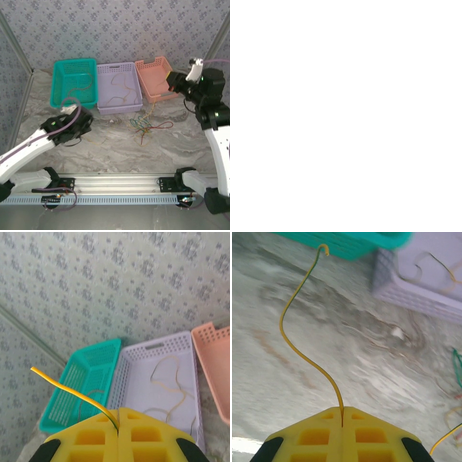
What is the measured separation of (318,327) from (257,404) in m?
0.134

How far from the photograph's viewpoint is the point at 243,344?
0.246 meters

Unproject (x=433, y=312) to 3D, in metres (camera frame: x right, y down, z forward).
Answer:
(0.145, -0.058, 0.321)

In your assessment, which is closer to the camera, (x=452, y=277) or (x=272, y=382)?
(x=272, y=382)

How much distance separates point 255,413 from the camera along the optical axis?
0.797 ft

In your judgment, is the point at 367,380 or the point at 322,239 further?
the point at 367,380

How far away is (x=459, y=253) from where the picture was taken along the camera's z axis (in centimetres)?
37.8

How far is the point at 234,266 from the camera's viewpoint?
25.1 centimetres

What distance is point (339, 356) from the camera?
0.938 ft

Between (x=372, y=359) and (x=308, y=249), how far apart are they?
7.80 inches

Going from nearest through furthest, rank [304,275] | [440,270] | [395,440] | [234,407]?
[395,440] → [234,407] → [304,275] → [440,270]

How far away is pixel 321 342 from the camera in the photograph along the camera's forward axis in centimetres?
27.9

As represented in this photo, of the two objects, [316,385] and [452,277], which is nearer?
[316,385]

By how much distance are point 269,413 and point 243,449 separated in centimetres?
5.4

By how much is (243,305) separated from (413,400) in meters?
0.300

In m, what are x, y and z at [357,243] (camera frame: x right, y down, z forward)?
(0.013, -0.127, 0.231)

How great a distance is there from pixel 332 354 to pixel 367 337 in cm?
6.3

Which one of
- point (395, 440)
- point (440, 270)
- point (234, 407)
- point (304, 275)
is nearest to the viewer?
point (395, 440)

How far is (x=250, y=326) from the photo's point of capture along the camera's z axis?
0.251 metres

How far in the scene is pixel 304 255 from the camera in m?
0.283

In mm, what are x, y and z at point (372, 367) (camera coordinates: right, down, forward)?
(40, 32, 302)

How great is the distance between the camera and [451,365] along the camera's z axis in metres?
0.351

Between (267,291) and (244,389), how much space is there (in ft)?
0.450
